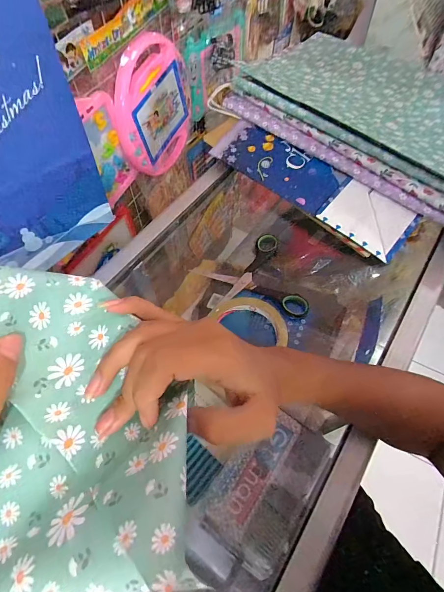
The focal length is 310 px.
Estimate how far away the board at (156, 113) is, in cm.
73.8
